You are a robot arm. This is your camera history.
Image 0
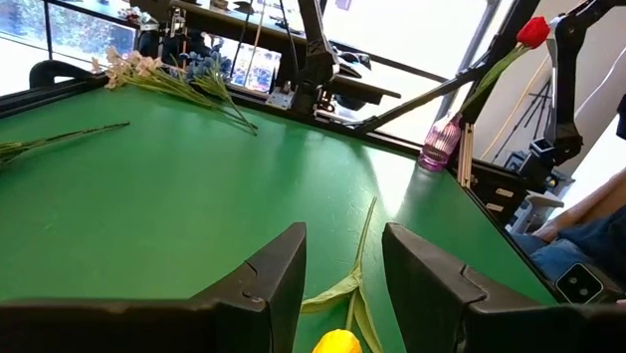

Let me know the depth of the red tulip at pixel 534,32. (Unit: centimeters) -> 57.3
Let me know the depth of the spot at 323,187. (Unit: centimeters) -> 49.8
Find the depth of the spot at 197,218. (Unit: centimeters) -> 35.0
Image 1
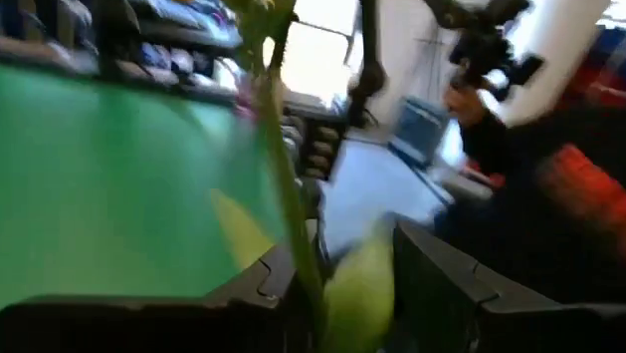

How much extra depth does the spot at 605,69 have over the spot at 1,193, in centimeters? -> 205.0
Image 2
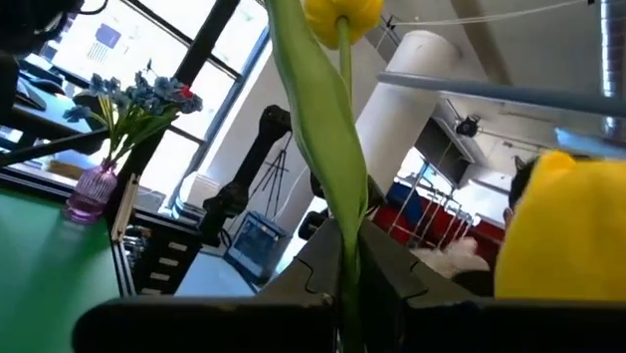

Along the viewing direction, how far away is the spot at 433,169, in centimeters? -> 434.8
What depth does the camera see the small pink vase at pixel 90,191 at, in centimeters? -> 64.2
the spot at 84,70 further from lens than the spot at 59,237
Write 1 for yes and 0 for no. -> 1
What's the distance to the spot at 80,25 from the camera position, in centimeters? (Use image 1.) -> 66.5
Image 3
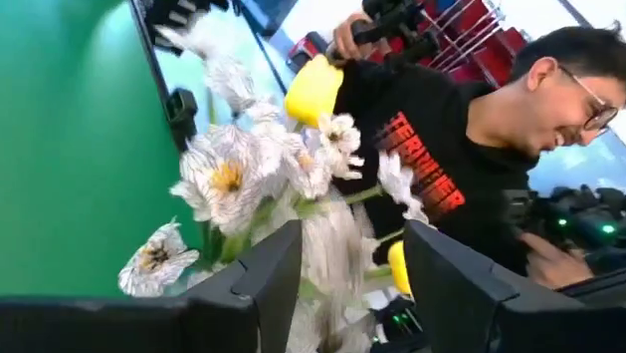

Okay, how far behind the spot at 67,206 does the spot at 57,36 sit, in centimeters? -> 11.0
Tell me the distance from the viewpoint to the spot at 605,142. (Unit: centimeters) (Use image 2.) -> 253.1
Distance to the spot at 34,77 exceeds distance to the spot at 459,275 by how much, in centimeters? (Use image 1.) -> 57.0
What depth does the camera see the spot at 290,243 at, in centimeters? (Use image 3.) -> 8.7
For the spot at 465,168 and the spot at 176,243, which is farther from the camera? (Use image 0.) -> spot at 465,168
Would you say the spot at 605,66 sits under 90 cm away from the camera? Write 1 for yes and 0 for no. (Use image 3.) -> 1
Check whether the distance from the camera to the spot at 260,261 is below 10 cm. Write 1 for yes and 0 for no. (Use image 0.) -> 1
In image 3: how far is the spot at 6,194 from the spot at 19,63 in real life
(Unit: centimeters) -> 19.6
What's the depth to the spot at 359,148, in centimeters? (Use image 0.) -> 70.9
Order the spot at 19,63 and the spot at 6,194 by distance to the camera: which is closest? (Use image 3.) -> spot at 6,194
